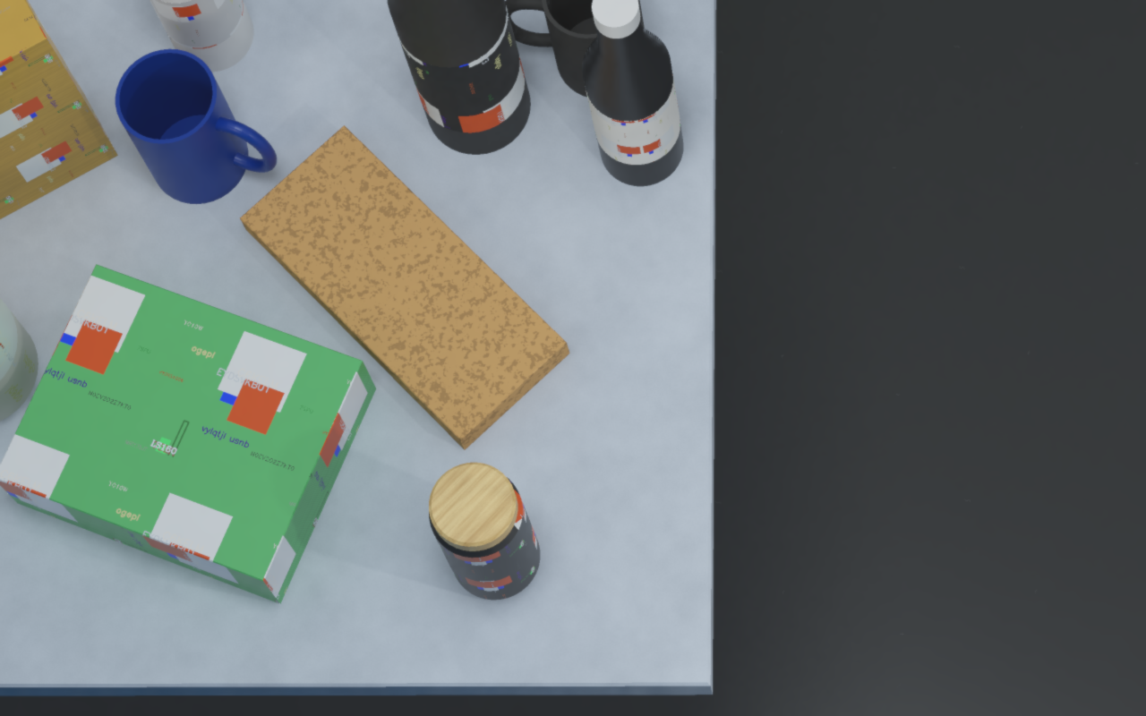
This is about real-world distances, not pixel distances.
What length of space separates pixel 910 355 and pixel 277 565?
914mm

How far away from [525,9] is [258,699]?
86.8cm

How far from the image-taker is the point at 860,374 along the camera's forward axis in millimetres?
2764

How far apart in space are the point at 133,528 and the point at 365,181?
30.3cm

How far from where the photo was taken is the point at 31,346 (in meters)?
2.12

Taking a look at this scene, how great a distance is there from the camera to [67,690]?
2.07 meters

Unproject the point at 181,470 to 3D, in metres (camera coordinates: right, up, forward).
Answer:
(-0.265, -0.076, 2.032)

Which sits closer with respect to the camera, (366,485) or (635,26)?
(635,26)

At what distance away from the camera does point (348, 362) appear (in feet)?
6.71

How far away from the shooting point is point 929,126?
2838 millimetres

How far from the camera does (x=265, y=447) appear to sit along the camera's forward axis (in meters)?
2.03

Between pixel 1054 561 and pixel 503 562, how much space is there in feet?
2.85

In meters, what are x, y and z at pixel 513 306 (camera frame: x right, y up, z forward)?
(-0.041, 0.036, 2.089)

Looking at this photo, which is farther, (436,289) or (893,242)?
(893,242)

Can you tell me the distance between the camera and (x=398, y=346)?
2087 mm

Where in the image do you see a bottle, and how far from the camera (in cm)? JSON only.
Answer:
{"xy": [632, 97], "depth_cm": 199.8}

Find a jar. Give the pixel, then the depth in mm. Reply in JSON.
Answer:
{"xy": [483, 531], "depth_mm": 1922}

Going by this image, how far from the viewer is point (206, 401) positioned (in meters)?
2.05

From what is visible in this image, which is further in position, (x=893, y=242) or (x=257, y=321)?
(x=893, y=242)
